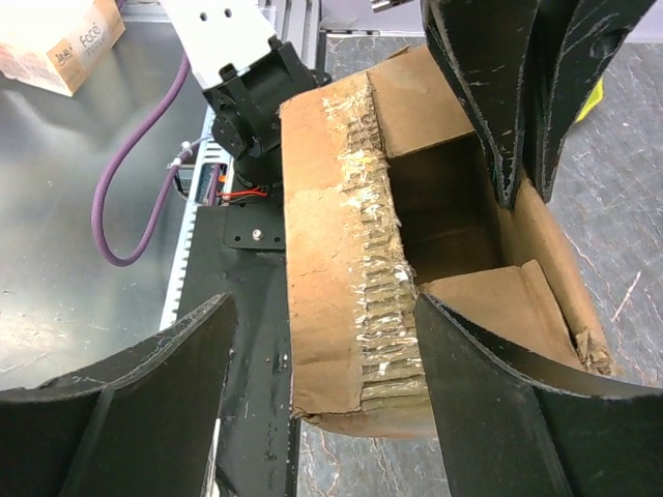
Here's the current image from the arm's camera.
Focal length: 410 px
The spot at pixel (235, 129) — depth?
329 millimetres

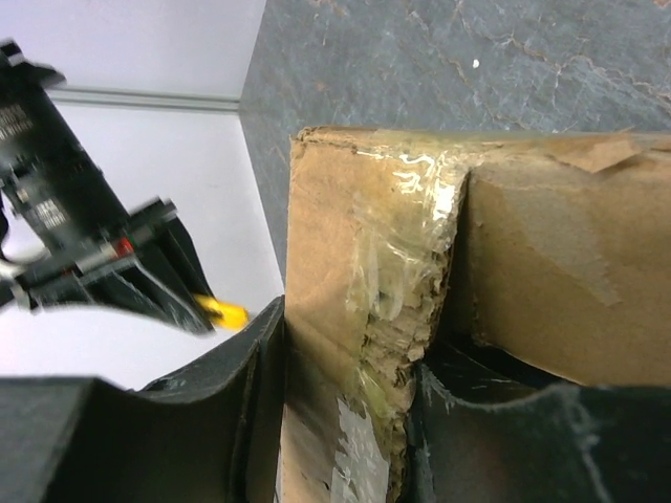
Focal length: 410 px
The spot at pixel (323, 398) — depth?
110 millimetres

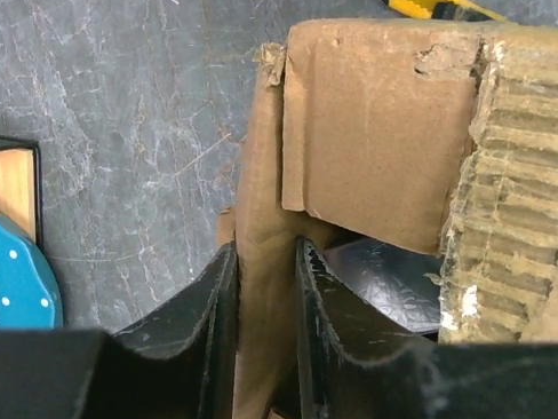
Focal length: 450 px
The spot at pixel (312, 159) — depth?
126 millimetres

